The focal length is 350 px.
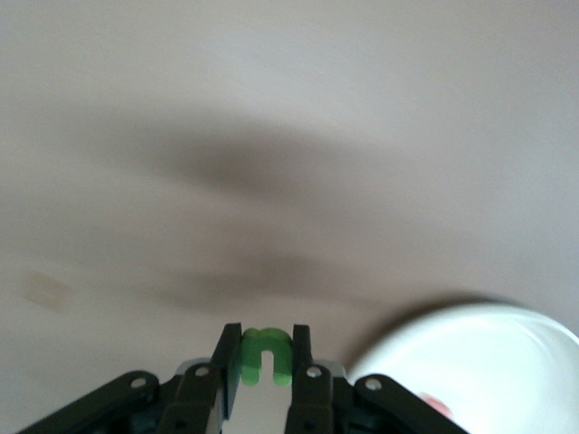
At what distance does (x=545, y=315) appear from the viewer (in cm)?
25.7

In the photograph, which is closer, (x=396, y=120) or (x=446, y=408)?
(x=396, y=120)

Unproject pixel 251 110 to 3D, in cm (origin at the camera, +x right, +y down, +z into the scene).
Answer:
(-2.4, -6.4, 20.9)

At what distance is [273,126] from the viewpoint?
21.2 centimetres

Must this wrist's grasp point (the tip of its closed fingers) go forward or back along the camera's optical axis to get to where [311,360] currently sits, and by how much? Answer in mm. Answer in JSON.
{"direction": "back", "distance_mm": 36}

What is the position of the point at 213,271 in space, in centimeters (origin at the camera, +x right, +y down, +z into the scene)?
(-5.3, 3.6, 23.7)

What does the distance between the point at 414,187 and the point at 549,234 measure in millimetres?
104

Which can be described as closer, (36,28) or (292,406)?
(292,406)

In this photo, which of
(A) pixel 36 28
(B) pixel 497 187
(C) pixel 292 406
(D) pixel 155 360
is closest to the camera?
(C) pixel 292 406

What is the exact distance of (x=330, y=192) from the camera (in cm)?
22.5

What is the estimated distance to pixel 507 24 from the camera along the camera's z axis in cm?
20.2

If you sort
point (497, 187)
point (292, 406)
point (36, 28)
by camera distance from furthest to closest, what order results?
1. point (497, 187)
2. point (36, 28)
3. point (292, 406)

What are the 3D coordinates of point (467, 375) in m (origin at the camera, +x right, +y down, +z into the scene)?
(0.134, 0.120, 0.265)

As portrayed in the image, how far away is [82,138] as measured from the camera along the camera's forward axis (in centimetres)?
20.9

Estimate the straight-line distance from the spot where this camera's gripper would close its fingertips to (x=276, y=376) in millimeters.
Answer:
15

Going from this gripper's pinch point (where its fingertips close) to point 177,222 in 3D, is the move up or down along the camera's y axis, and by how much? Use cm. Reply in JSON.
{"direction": "up", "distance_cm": 5.7}

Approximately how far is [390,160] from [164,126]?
141mm

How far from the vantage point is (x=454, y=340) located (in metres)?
0.25

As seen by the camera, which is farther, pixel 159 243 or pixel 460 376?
pixel 460 376

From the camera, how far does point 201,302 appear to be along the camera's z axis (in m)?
0.24

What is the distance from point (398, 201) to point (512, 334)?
0.443ft

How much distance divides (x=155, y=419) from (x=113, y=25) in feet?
0.65

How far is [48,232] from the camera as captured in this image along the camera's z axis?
22.4 cm

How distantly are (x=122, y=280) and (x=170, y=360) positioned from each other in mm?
69

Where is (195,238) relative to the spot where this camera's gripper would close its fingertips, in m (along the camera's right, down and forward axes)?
(-0.052, -0.047, 0.066)

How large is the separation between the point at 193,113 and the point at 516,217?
8.72 inches

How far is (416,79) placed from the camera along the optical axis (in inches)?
8.19
